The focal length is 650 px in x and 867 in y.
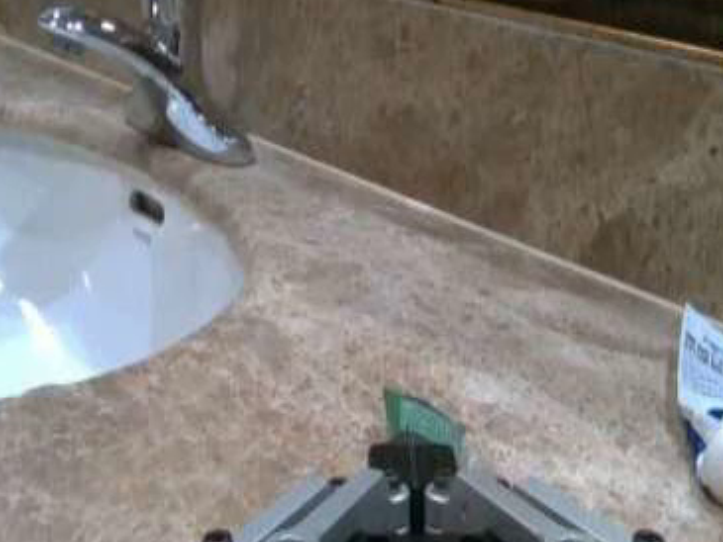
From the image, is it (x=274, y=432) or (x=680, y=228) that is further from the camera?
(x=680, y=228)

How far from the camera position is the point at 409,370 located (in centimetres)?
32.8

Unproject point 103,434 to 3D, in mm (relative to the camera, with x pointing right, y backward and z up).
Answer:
(-104, -263, -49)

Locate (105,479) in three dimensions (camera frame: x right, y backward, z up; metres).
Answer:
(-0.095, -0.242, -0.058)

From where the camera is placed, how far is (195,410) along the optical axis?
283 mm

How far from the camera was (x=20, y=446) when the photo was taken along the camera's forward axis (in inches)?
9.87

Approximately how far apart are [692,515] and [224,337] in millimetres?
225

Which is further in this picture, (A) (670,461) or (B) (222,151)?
(B) (222,151)

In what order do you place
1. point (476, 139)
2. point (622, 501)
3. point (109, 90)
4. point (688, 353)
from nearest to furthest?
point (622, 501)
point (688, 353)
point (476, 139)
point (109, 90)

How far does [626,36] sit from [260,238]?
268 mm

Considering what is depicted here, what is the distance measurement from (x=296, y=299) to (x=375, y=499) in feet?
0.760

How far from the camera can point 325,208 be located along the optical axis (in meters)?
0.504

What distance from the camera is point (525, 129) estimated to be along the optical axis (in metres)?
0.477

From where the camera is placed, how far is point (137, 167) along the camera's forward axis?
556mm

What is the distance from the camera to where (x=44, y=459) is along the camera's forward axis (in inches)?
9.74

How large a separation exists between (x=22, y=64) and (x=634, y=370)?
712mm

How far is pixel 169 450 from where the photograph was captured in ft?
0.854

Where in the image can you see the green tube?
(422, 424)
